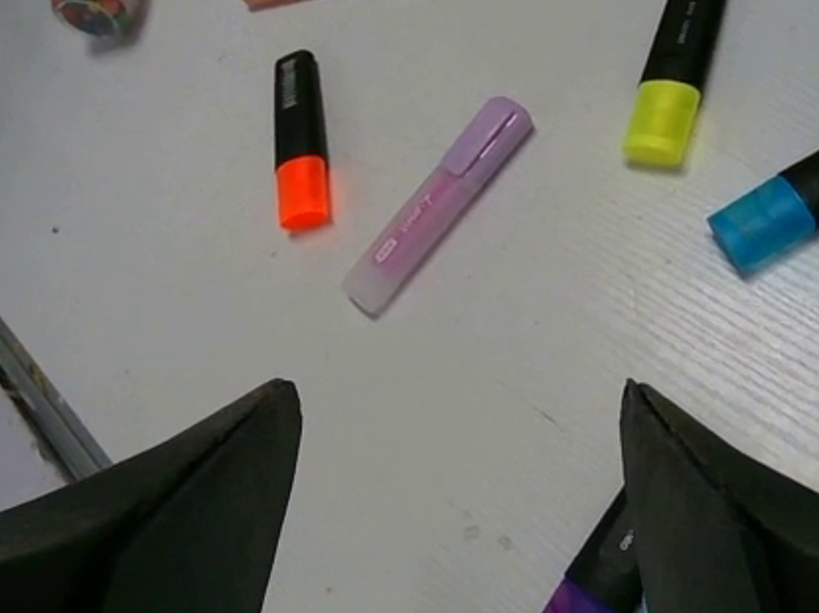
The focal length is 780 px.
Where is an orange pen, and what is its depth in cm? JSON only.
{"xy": [300, 107], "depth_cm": 40.2}
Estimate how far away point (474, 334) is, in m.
0.341
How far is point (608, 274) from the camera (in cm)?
32.7
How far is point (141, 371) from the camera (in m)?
0.404
